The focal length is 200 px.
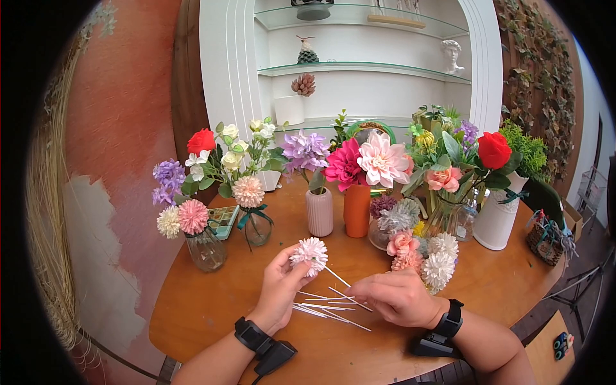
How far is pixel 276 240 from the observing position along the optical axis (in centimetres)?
47.8

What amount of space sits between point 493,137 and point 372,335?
36.2cm

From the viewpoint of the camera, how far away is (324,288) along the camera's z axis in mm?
353

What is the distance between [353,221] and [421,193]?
0.297 metres

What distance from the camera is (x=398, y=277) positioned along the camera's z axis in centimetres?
21.7

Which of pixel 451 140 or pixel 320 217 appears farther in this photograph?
pixel 320 217

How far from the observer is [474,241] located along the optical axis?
39.9 centimetres

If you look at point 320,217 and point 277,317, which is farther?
point 320,217

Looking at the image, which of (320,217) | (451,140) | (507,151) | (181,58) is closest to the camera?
(507,151)

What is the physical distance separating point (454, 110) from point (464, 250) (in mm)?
413

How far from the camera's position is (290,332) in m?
0.278

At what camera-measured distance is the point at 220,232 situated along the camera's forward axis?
48.0 centimetres

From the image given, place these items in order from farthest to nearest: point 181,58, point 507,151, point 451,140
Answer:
point 181,58, point 451,140, point 507,151

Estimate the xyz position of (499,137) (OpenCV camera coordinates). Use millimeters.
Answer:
(262, -95, 190)

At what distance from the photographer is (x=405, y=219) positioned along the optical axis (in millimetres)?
357

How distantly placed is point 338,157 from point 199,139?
0.896 feet

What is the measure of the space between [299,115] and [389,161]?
0.442 metres

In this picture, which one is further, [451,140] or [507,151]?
[451,140]

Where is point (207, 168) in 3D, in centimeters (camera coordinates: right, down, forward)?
(-21.7, -6.1, 32.2)

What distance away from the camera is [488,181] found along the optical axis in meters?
0.242

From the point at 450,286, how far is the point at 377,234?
213 millimetres

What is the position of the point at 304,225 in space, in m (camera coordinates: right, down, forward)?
(-0.047, 0.065, 0.528)

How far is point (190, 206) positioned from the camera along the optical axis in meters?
0.302
